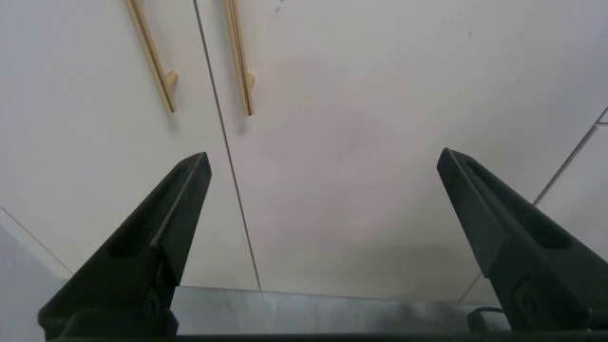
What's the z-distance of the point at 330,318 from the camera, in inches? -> About 28.2 inches from the camera.
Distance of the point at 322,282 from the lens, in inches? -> I'd say 24.1 inches.
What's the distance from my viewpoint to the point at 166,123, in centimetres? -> Close to 34.1 centimetres.
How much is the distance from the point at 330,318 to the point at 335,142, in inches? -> They're about 20.7 inches apart.
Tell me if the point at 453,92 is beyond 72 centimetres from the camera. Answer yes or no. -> No
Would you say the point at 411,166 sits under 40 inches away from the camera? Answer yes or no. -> Yes
